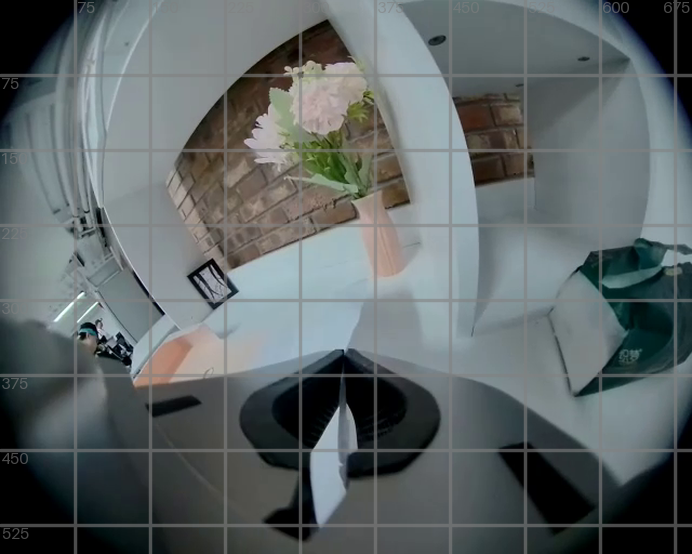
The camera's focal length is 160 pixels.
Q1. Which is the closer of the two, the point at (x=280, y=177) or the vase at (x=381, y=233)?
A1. the vase at (x=381, y=233)

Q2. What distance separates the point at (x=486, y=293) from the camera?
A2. ~14.3 cm

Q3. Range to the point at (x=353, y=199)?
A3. ~21.8 cm

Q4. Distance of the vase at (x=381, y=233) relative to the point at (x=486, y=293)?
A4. ~15.2 cm

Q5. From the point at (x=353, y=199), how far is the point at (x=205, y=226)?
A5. ~63.6 cm

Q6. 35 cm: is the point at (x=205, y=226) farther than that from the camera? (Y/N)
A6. Y

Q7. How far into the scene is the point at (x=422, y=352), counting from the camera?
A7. ~13.8 cm

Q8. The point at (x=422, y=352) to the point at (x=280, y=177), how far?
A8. ~46.3 cm

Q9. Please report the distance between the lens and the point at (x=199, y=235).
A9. ~54.6 cm

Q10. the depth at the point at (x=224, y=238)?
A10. ~52.3 cm

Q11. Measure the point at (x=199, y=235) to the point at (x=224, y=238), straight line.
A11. ~16.9 cm

